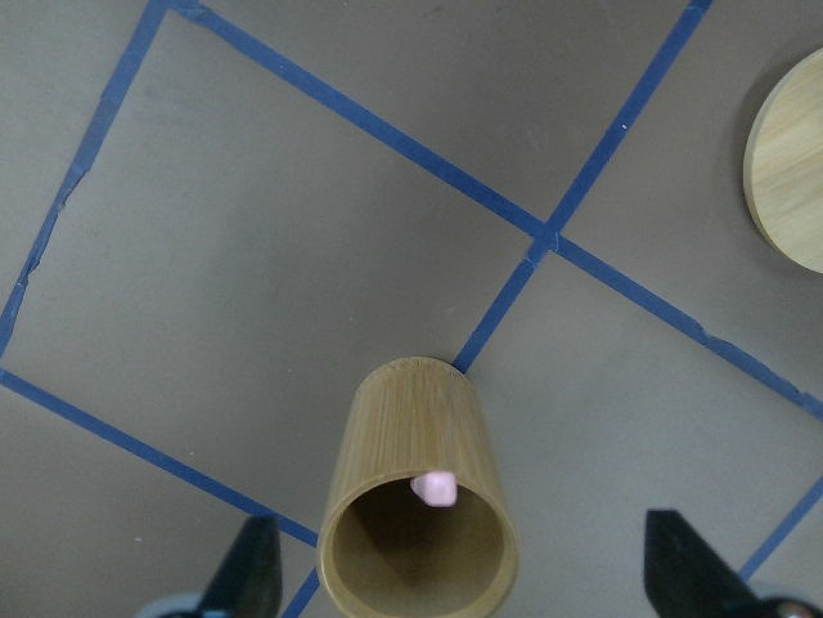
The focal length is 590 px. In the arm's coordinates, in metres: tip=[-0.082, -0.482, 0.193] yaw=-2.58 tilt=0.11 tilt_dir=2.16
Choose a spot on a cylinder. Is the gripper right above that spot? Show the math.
Cylinder: pixel (399, 556)
Going straight down, the gripper lands at: (434, 341)
Error right in the picture ≈ -0.021 m
Error up in the picture ≈ -0.093 m
Picture right, in the arm's axes = (cos(yaw), sin(yaw)) = (cos(-2.58), sin(-2.58)) = (-0.846, -0.533)
Picture up, in the arm's axes = (-sin(yaw), cos(yaw)) = (0.533, -0.846)
Move = error right × picture right + error up × picture up = -0.021 × (-0.846, -0.533) + (-0.093) × (0.533, -0.846) = (-0.032, 0.090) m
Goal = tip + move = (-0.082, -0.482) + (-0.032, 0.090) = (-0.114, -0.392) m
Distance to move = √((-0.032)² + 0.090²) = 0.096 m
Lined up (within 0.02 m)? 0.096 ≥ 0.02, so no
